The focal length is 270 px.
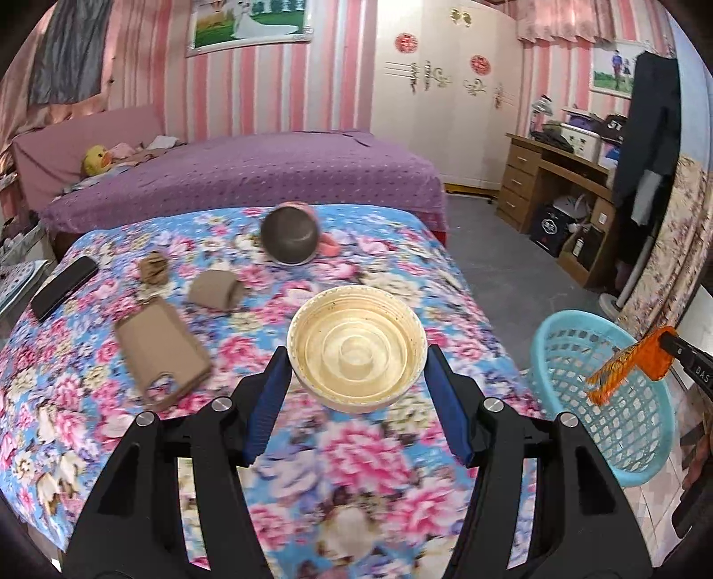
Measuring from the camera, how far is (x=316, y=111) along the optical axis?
7.939 feet

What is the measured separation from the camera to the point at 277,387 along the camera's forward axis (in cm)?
9.0

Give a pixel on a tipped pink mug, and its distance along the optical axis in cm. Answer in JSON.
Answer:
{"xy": [292, 236], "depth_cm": 35.3}

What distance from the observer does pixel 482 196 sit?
2571mm

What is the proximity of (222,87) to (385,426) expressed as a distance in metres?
3.141

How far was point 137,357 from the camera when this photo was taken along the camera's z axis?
0.653ft

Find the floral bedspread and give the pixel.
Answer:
(89, 356)

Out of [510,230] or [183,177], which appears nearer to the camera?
[183,177]

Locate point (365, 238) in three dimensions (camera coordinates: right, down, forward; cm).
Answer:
(1.4, -6.7, 39.9)

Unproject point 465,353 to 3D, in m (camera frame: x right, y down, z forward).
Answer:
(0.100, 0.064, 0.233)

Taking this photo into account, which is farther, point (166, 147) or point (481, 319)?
point (166, 147)

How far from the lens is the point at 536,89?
1777mm

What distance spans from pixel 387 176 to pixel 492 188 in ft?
6.944

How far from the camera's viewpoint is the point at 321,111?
2.432 meters

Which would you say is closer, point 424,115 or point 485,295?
point 485,295

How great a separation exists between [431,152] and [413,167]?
154.4 centimetres

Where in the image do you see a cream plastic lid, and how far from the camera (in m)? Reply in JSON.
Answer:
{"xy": [357, 352], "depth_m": 0.119}

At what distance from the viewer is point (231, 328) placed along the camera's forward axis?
247 millimetres

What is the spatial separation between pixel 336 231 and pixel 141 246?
1.108 ft

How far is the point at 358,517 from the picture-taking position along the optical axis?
0.411ft
